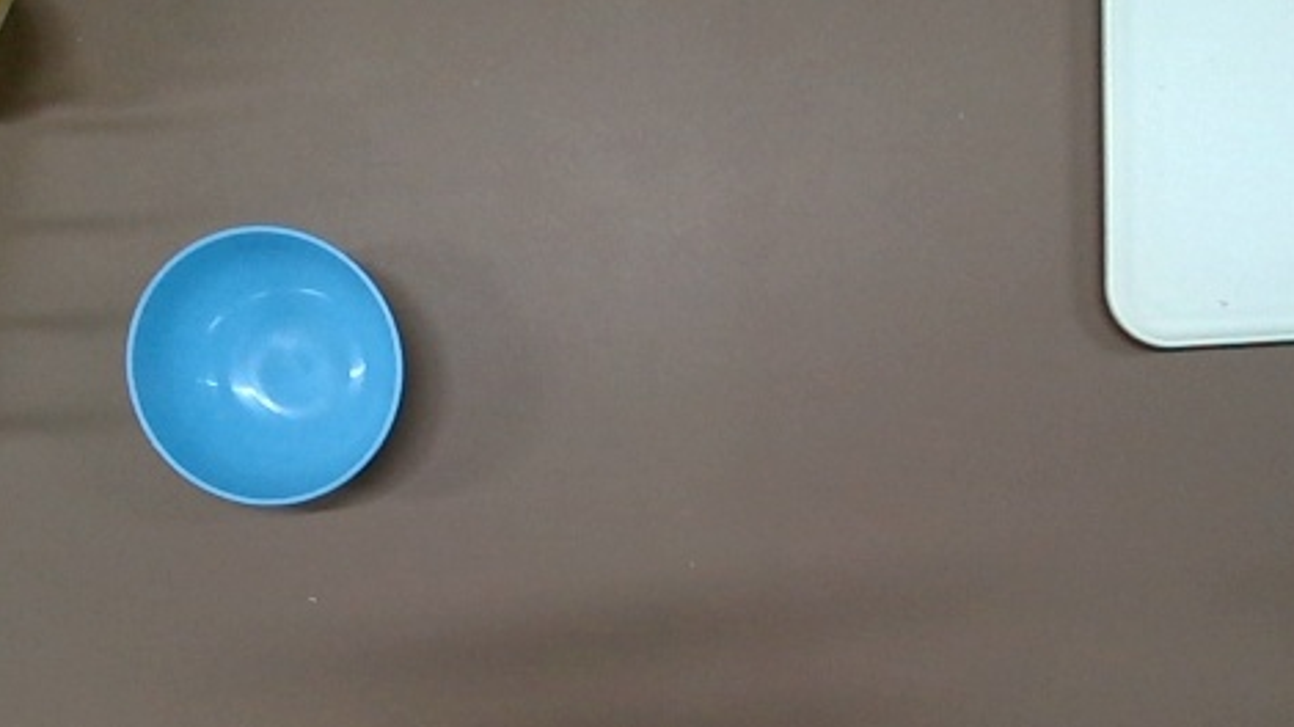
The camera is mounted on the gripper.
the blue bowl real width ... 13.2 cm
